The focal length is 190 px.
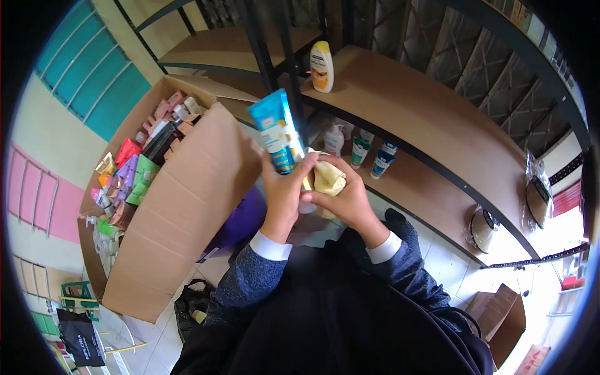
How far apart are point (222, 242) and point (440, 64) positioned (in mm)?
1165

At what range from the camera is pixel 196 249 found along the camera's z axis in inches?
12.80

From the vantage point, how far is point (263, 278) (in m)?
0.29

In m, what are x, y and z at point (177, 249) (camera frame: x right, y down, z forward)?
(-0.234, 0.105, 0.298)

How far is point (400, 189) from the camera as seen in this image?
0.80 m

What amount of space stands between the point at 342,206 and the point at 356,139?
0.48 metres

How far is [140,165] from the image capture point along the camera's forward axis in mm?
287

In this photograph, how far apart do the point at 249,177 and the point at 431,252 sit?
871 mm

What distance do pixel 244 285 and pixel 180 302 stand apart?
81.7 cm

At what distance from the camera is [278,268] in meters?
0.31

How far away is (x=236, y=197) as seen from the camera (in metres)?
0.35

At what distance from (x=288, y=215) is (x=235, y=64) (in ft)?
3.14

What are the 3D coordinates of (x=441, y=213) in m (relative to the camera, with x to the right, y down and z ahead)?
(0.667, 0.092, 0.734)

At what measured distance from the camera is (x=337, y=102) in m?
0.53

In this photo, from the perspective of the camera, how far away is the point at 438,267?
70.8 cm

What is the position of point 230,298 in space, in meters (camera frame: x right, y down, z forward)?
(-0.121, 0.179, 0.277)

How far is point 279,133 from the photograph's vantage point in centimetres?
26.7

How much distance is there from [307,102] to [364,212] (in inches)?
20.95
